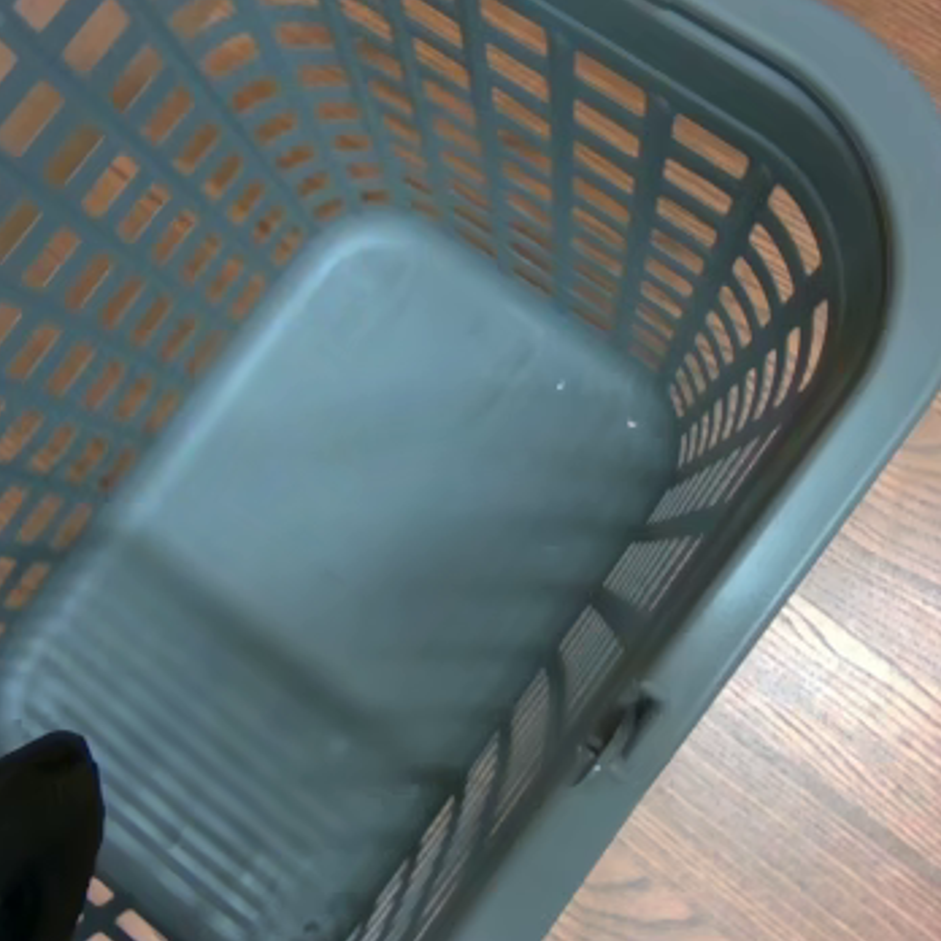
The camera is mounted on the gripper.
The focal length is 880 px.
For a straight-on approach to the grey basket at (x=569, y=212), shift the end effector 1.0 centimeters right and 1.2 centimeters up.
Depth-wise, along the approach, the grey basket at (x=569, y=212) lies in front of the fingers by 29.2 centimeters.
